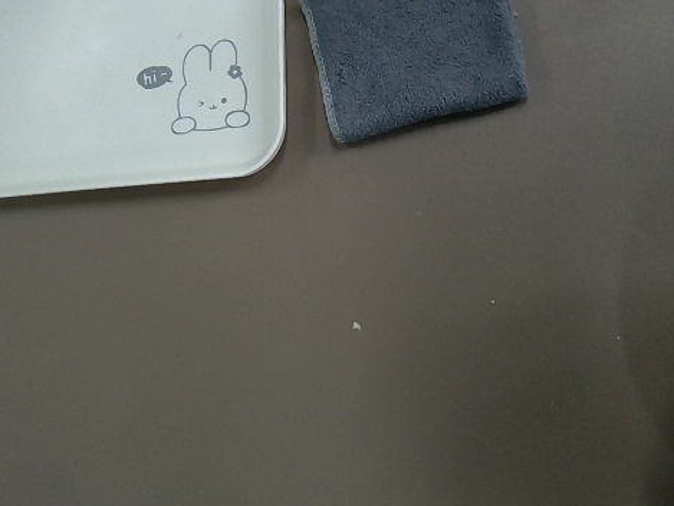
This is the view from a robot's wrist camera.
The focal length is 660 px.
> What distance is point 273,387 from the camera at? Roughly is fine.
Approximately 42 centimeters.
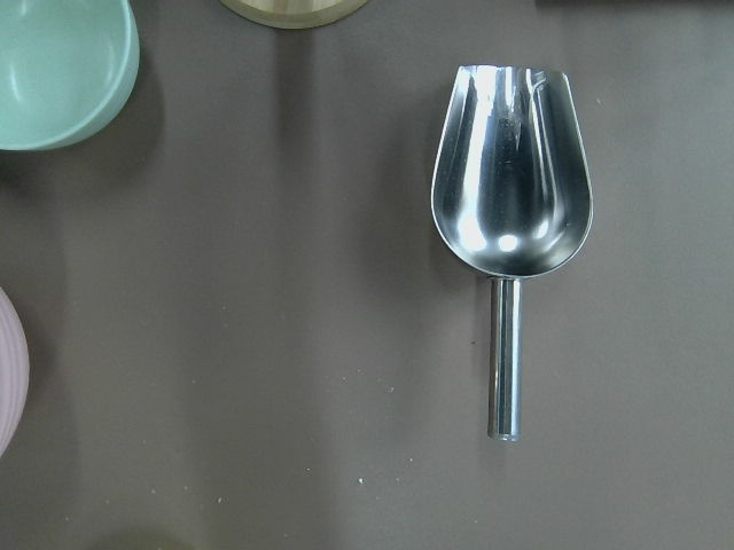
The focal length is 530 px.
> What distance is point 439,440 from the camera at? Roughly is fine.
Approximately 36 centimeters.
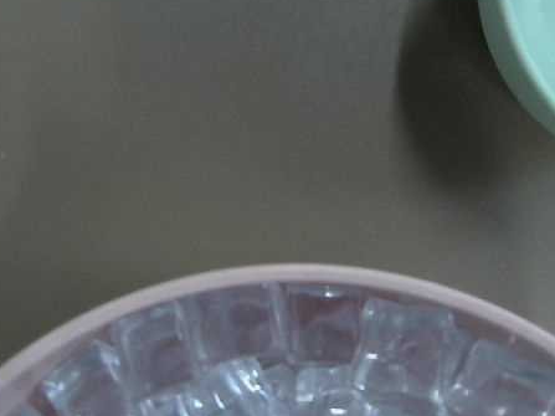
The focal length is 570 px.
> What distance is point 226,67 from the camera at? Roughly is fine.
Approximately 21 centimeters.
